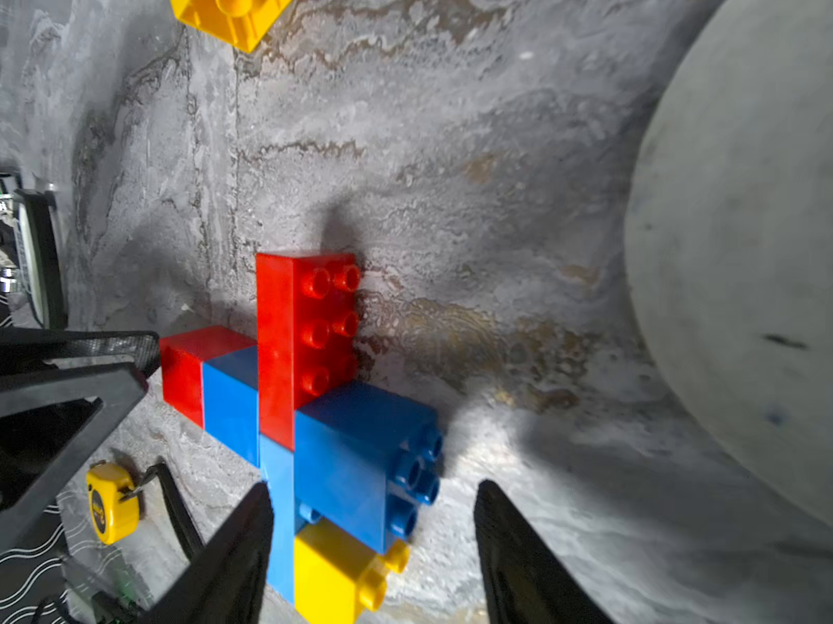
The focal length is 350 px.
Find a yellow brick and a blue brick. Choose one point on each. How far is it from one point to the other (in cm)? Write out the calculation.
Yellow brick: pixel (341, 570), depth ≈ 11.8 cm
Blue brick: pixel (368, 440), depth ≈ 10.4 cm
Gap in the image plane ≈ 4.7 cm
Depth gap = 11.8 - 10.4 = 1.4 cm
Straight-line distance = √(gap in the image plane² + depth gap²) = √(4.7² + 1.4²) = 4.9 cm
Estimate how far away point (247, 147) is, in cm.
16.3
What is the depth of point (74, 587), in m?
0.507
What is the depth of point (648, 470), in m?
0.090
